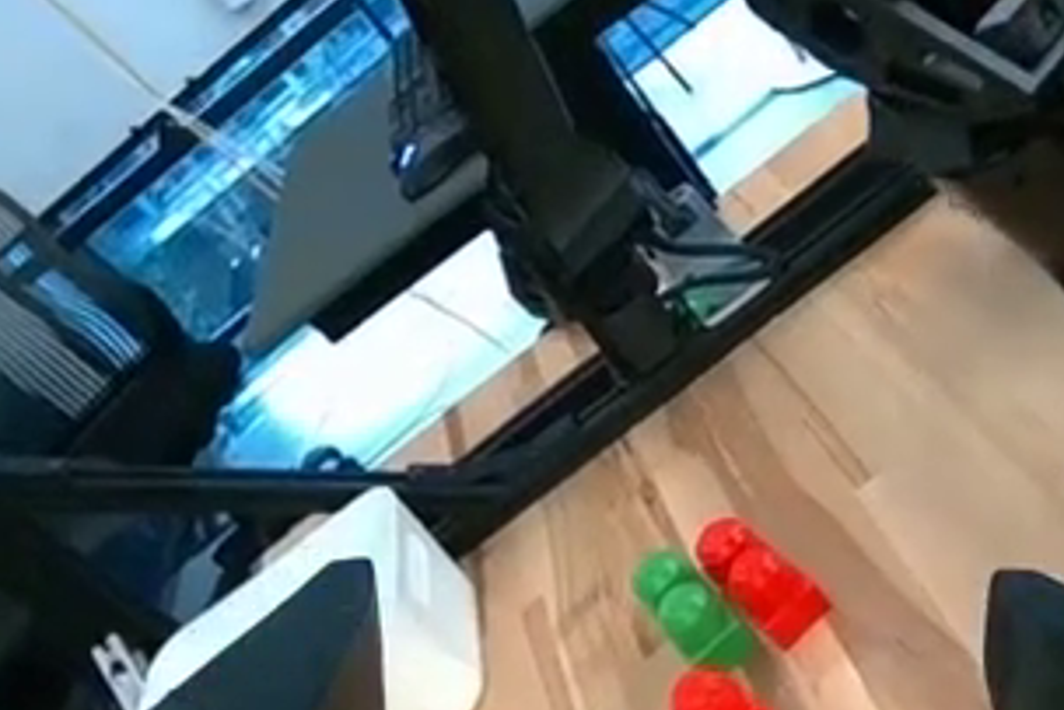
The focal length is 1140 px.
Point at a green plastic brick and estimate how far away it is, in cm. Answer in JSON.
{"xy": [715, 641], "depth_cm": 51.1}
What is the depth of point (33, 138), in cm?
293.7
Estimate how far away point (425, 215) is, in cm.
103.6
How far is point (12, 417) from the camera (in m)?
2.448
